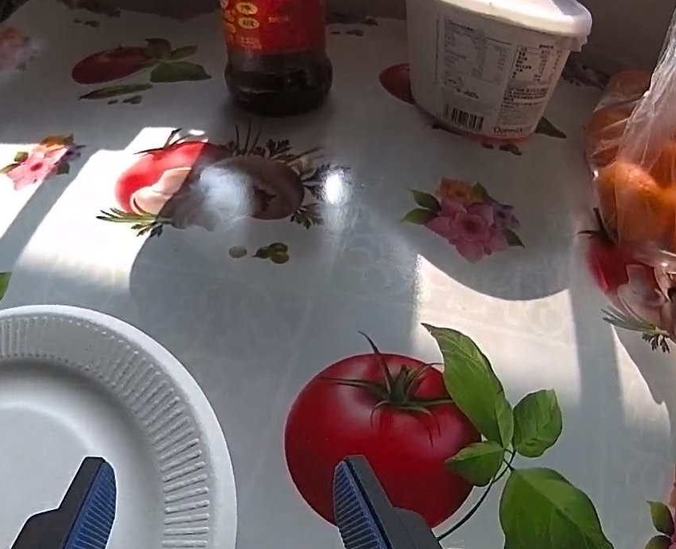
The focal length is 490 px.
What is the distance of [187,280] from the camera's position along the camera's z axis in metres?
0.20

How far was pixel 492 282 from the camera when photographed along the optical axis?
21.0 cm

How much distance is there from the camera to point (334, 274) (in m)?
0.21

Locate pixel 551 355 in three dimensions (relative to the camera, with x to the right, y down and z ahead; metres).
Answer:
(0.089, 0.030, 0.188)

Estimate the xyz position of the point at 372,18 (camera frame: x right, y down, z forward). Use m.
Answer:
(0.042, -0.228, 0.400)

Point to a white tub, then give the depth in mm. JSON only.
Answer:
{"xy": [490, 46], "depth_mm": 230}

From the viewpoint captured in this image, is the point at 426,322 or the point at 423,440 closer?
the point at 423,440

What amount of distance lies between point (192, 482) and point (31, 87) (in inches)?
13.75

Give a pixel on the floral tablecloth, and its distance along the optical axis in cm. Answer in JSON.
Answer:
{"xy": [302, 294], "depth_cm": 19.9}

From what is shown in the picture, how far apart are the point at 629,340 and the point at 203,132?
0.815ft

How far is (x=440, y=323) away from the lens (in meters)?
0.19

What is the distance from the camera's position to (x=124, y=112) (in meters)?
0.29

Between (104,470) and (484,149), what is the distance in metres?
0.26

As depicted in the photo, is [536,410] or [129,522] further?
[536,410]

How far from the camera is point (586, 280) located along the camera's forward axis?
216 millimetres

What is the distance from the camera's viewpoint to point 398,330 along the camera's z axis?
190 millimetres

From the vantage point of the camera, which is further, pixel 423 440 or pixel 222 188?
pixel 222 188

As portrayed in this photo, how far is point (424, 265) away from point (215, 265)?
3.55 inches

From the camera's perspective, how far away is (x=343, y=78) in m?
0.32
